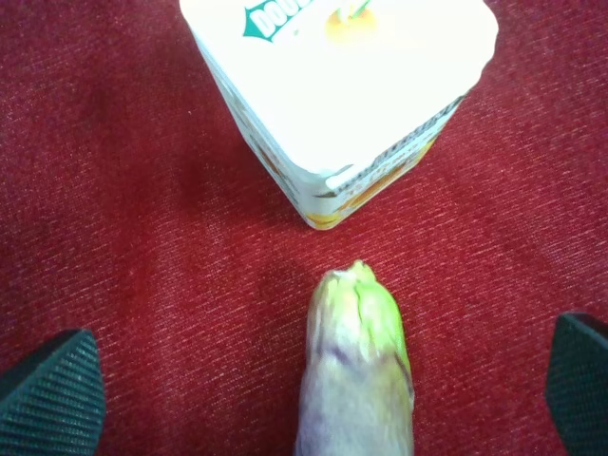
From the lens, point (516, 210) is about 17.3 centimeters away.
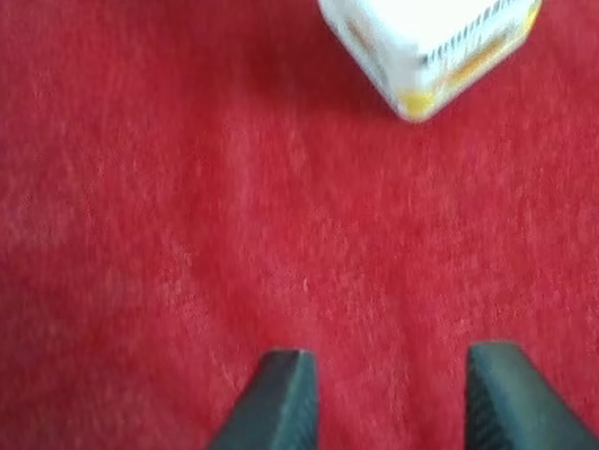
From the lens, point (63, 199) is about 25.4 centimeters away.
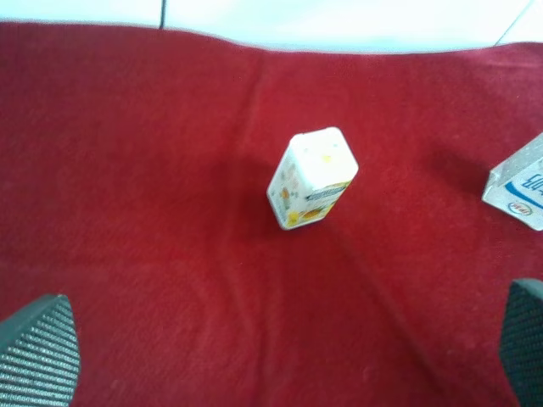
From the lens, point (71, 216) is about 39.1 centimeters away.
